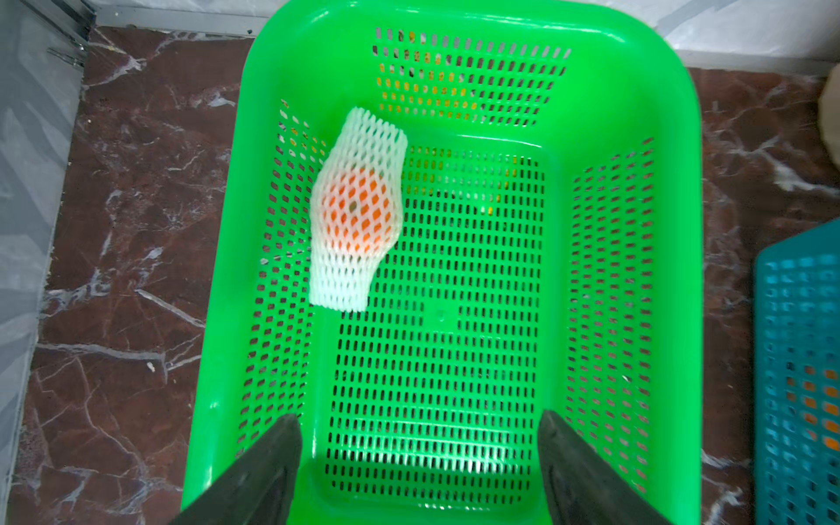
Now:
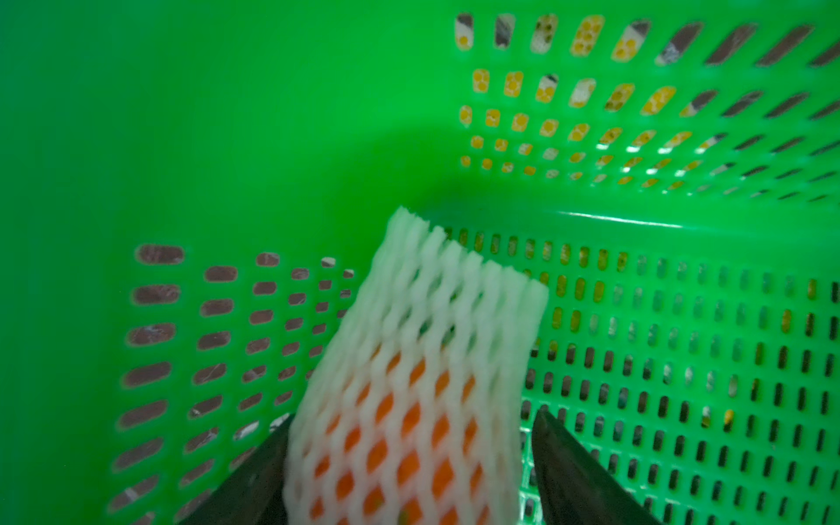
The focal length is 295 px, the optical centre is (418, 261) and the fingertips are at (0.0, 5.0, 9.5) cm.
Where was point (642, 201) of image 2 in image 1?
[452, 123]
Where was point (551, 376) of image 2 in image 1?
[423, 201]
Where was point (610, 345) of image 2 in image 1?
[446, 188]
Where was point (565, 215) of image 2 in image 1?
[423, 132]
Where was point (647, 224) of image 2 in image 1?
[457, 135]
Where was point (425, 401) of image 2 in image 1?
[367, 163]
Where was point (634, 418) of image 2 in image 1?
[457, 215]
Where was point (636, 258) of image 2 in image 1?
[454, 151]
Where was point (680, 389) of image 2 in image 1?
[473, 202]
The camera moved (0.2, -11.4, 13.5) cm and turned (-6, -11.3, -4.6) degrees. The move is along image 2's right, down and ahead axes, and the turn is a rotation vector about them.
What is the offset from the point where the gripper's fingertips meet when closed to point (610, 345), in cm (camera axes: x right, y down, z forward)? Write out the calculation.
In image 1: (446, 188)
Lens distortion: small
Without the rotation = (446, 188) rotated by (6, 11.3, 4.6) degrees = (516, 155)
Disparity in y = 155 - 345 = -190 px
Pixels from centre = 155 - 261 = -106 px
Depth = (focal length · move down - pixels from centre · move ahead) / disparity = (295 · (-11.4) - (-106) · 13.5) / (-190) = (-3363 - (-1431)) / (-190) = -1932 / (-190) = 10.2 cm
Right of the camera ≈ 6.7 cm
Down from the camera ≈ 2.7 cm
Offset = (right, down, depth) - fingertips = (6.7, 2.7, 10.2) - (0.0, 5.0, 9.5) = (6.7, -2.3, 0.7) cm
Between the fingers? no
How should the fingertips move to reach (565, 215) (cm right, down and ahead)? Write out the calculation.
In image 1: (423, 132)
Lens distortion: small, but non-square pixels can throw off triangulation
Depth by eye ≈ 11.4 cm
Right of the camera = (x - centre x) · depth / focal length = (565 - 418) · 11.4 / 295 = 5.7 cm
Down from the camera = (y - centre y) · depth / focal length = (215 - 261) · 11.4 / 295 = -1.8 cm
Offset = (right, down, depth) - fingertips = (5.7, -1.8, 11.4) - (0.0, 5.0, 9.5) = (5.7, -6.8, 1.9) cm
Between the fingers? no
